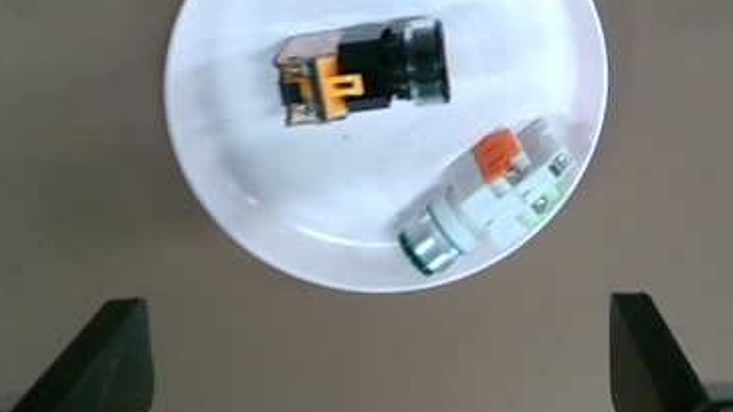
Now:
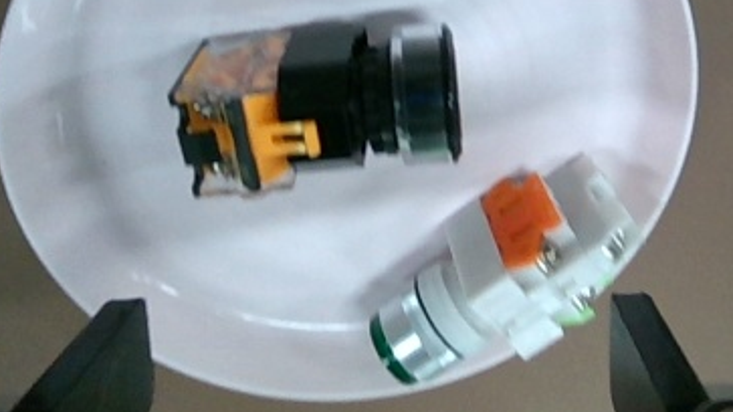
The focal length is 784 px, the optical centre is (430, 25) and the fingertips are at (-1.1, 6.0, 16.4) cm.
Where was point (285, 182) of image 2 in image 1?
[342, 115]
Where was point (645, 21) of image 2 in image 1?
[572, 26]
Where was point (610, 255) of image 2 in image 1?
[553, 173]
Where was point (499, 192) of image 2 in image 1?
[483, 143]
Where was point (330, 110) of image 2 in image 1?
[370, 66]
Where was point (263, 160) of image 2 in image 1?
[329, 100]
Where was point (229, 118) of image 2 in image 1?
[308, 73]
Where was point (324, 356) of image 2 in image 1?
[368, 263]
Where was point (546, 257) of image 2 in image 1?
[511, 174]
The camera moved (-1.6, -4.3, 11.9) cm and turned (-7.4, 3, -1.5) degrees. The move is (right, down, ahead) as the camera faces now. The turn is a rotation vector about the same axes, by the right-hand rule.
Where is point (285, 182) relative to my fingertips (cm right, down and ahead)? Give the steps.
In image 1: (342, 115)
Lens distortion: small
Without the rotation = (342, 115) rotated by (7.4, -3, 1.5) degrees = (300, 11)
Shift in y = 11 - 182 = -171 px
Pixels from centre = 11 - 25 = -14 px
Depth = (focal length * move down - pixels from centre * move ahead) / shift = (784 * (-4.3) - (-14) * 11.9) / (-171) = (-3371.2 - (-166.6)) / (-171) = -3204.6 / (-171) = 18.7 cm
Right of the camera = (x - centre x) * depth / focal length = (285 - 430) * 18.7 / 784 = -3.5 cm
Down from the camera = (y - centre y) * depth / focal length = (182 - 25) * 18.7 / 784 = 3.7 cm
Offset = (right, down, depth) - fingertips = (-3.5, 3.7, 18.7) - (-1.1, 6.0, 16.4) = (-2.4, -2.3, 2.3) cm
Would closing now pinch that exact spot? no
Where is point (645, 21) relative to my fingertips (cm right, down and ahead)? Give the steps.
In image 1: (572, 26)
Lens distortion: small
Without the rotation = (572, 26) rotated by (7.4, -3, 1.5) degrees = (532, -72)
Shift in x = 532 - 645 = -113 px
Pixels from centre = 532 - 430 = 102 px
Depth = (focal length * move right - pixels from centre * move ahead) / shift = (784 * (-1.6) - 102 * 11.9) / (-113) = (-1254.4 - 1213.8) / (-113) = -2468.2 / (-113) = 21.8 cm
Right of the camera = (x - centre x) * depth / focal length = (645 - 430) * 21.8 / 784 = 6.0 cm
Down from the camera = (y - centre y) * depth / focal length = (21 - 25) * 21.8 / 784 = -0.1 cm
Offset = (right, down, depth) - fingertips = (6.0, -0.1, 21.8) - (-1.1, 6.0, 16.4) = (7.1, -6.1, 5.4) cm
Would closing now pinch that exact spot? no
